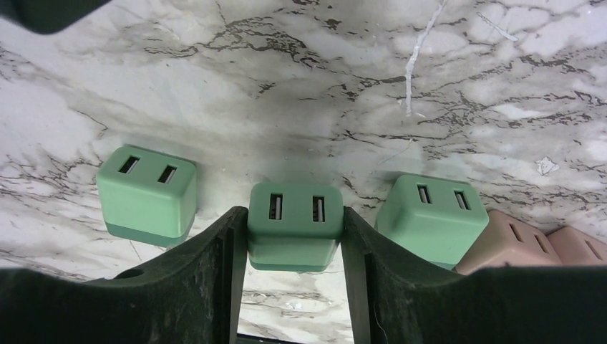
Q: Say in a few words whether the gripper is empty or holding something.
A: Closed around a block
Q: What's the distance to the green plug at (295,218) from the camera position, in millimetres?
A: Relative to the camera, the green plug at (295,218) sits at a depth of 131 mm.
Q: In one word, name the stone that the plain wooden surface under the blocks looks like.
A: Marble
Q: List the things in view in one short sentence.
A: There are three green blocks with paired slots, two partly visible pink blocks, dark gripper fingers, a dark object at the top left and a veined white and grey surface.
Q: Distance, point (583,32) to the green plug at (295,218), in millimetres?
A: In the real scene, point (583,32) and the green plug at (295,218) are separated by 121 mm, point to point.
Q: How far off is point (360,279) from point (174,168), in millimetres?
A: The estimated distance from point (360,279) to point (174,168) is 107 mm.
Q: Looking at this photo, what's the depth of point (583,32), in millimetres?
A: From the viewpoint of this photo, point (583,32) is 102 mm away.
